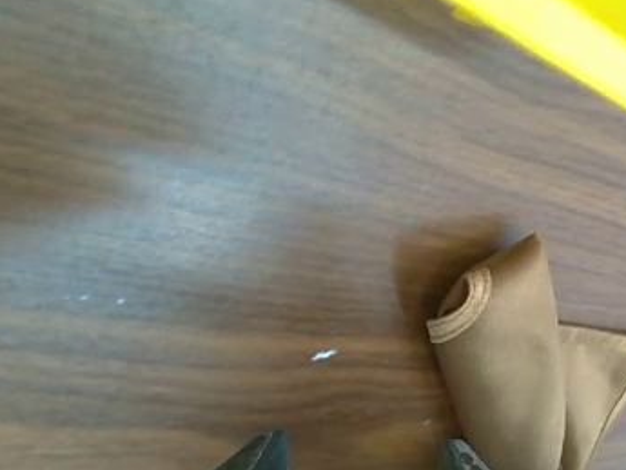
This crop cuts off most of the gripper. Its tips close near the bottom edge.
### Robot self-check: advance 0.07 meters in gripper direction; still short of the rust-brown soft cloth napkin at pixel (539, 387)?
Yes

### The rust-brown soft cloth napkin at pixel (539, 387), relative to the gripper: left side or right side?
Right

